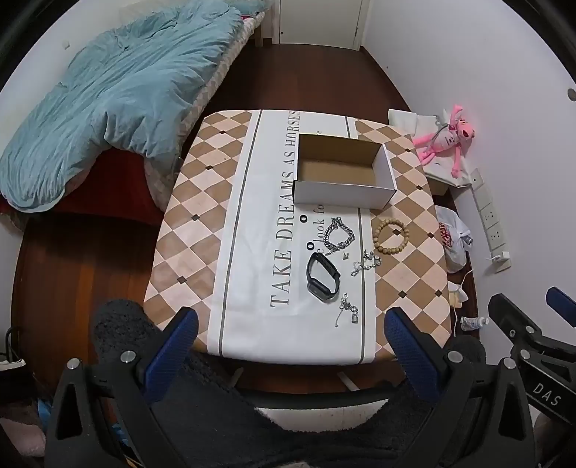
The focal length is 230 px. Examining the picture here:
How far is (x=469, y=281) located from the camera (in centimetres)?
74.8

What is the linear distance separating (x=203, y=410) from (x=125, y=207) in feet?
2.137

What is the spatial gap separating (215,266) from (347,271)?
22.4 centimetres

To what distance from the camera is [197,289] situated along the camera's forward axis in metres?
0.351

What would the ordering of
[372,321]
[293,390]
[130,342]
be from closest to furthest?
[130,342], [372,321], [293,390]

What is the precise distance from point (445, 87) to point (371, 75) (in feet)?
3.201

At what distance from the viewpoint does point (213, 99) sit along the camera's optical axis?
4.197 ft

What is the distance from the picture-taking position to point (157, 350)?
0.068 metres

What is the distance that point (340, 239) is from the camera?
1.297ft

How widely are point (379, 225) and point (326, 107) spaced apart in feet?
3.794

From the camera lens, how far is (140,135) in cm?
40.0

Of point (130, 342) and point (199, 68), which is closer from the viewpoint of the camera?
point (130, 342)

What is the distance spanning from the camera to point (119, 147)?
1.323 ft

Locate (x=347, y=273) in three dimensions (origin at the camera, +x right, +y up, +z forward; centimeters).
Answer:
(10.1, -6.6, 37.1)

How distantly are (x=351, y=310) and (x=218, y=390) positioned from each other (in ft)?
0.799

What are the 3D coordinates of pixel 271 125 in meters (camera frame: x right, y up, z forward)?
(-0.041, 0.271, 0.517)

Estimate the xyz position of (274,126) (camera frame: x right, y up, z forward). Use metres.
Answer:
(-0.034, 0.266, 0.515)

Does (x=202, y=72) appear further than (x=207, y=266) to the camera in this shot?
Yes

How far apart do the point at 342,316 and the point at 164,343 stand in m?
0.313

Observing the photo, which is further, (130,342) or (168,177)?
(168,177)

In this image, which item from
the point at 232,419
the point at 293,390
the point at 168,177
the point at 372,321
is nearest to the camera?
the point at 232,419

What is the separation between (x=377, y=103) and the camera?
132.6cm

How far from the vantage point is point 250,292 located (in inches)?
13.88
